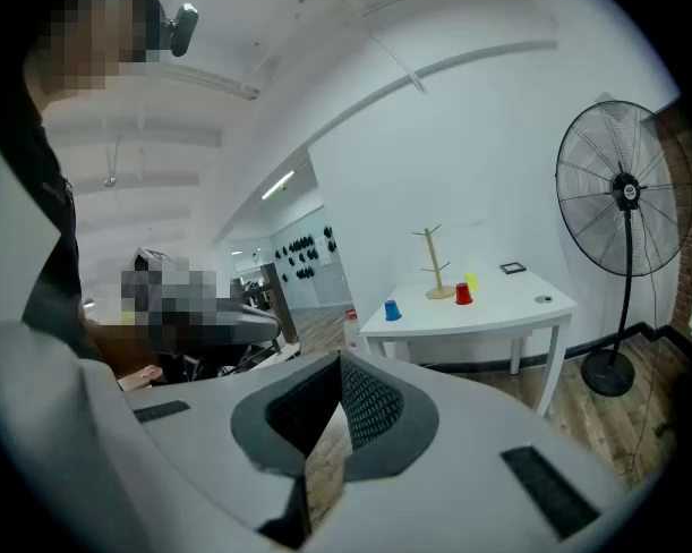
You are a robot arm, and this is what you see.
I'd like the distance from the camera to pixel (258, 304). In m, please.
About 2.01 meters.
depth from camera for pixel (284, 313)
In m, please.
About 2.27 meters.
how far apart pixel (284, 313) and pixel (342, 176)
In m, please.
About 1.86 meters.
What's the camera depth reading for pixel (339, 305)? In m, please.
About 4.14 meters.
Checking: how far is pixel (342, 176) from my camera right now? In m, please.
About 1.22 meters.
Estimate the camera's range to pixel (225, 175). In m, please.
About 2.10 meters.
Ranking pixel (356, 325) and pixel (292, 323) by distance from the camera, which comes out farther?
Pixel (292, 323).
